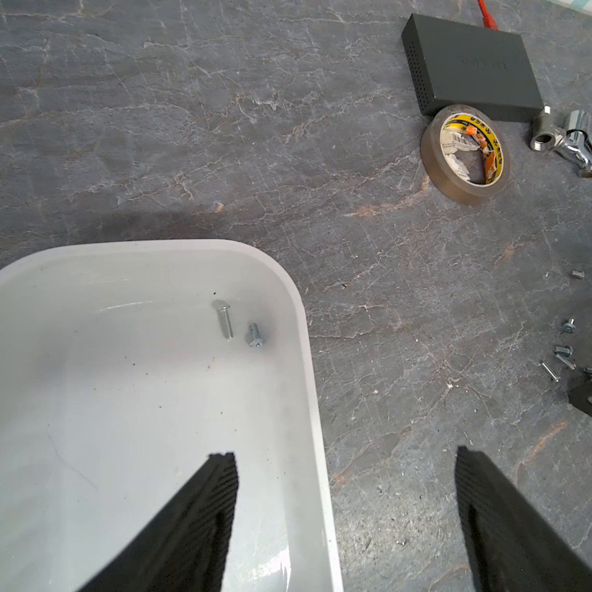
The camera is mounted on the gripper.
1. Tell me whether the hand should shift up or down, as the wrist camera sees it, to point at the tape. Answer in a sentence.
Shift up, then it points at the tape.
2. Camera-to-tape range? Tell me briefly.
Somewhere near 354 millimetres.
3. How far is the screw seen at (256,342) from the end effector fingertips? Tell me briefly.
Estimated at 160 millimetres.
4. How far must the arm move sideways so the gripper is aligned with the tape? Tell me briefly.
For the tape: 128 millimetres to the right.
